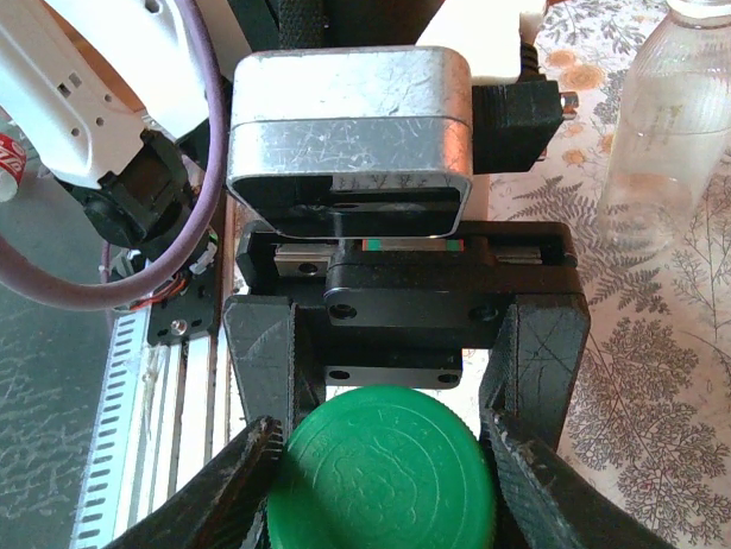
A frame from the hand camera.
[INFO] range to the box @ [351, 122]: 2.9 inches
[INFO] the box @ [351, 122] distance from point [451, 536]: 2.7 inches
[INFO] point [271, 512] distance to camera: 3.1 inches
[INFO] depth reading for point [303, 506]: 3.0 inches
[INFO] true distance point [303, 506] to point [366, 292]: 2.4 inches
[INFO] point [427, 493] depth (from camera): 3.0 inches
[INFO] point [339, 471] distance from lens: 3.1 inches
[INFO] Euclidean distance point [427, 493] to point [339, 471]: 0.6 inches
